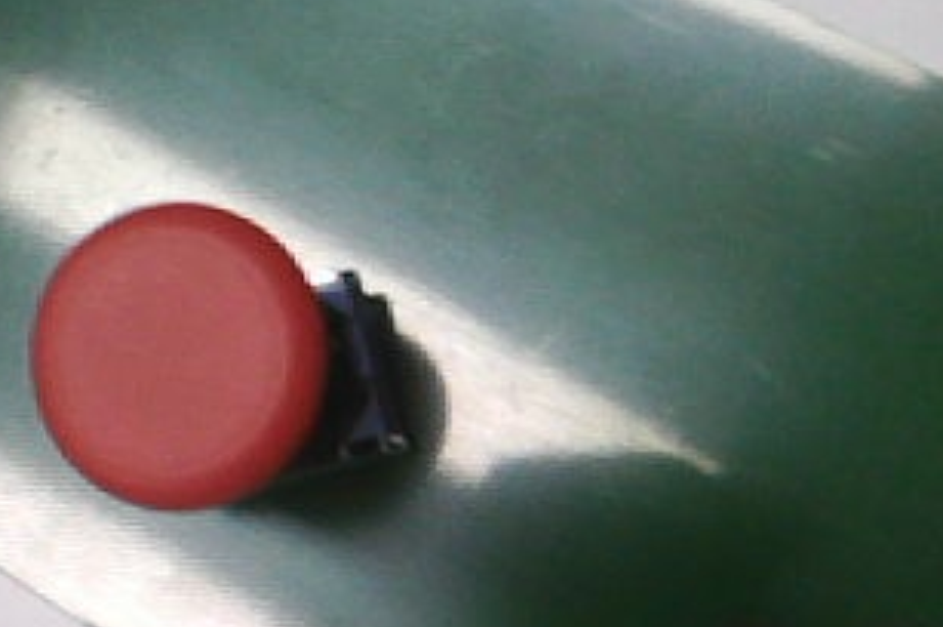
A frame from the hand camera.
<question>How much jaw opening does the red button require? I need it in meters. Just the number.</question>
<answer>0.035</answer>
